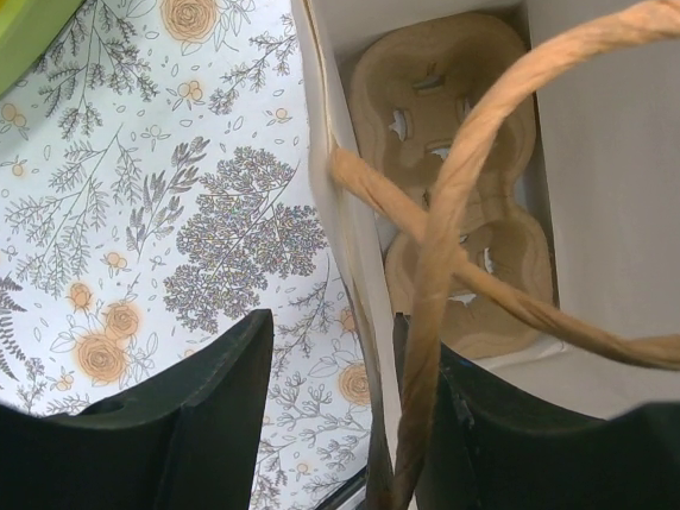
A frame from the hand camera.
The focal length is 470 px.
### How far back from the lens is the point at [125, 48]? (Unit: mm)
Somewhere near 332 mm.

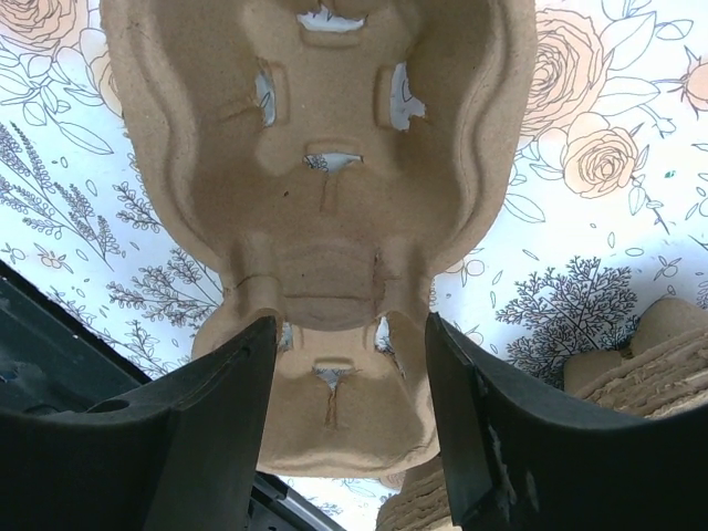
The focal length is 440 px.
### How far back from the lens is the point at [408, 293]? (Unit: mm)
Somewhere near 154 mm.

